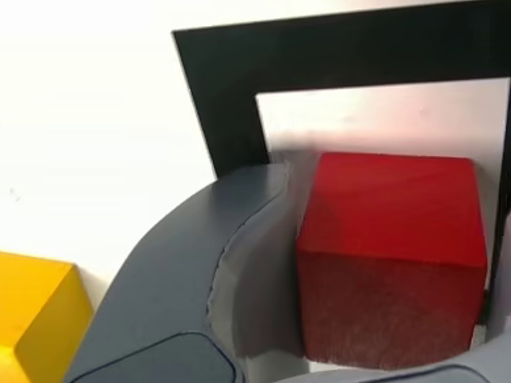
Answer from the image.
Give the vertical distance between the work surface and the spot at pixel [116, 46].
The spot at pixel [116, 46] is 0.0cm above the work surface.

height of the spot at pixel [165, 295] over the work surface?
Relative to the work surface, the height of the spot at pixel [165, 295] is 6.8cm.

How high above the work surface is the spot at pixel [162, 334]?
Relative to the work surface, the height of the spot at pixel [162, 334] is 7.5cm.

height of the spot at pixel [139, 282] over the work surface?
Relative to the work surface, the height of the spot at pixel [139, 282] is 6.5cm.

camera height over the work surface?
The lens's height over the work surface is 11.7cm.

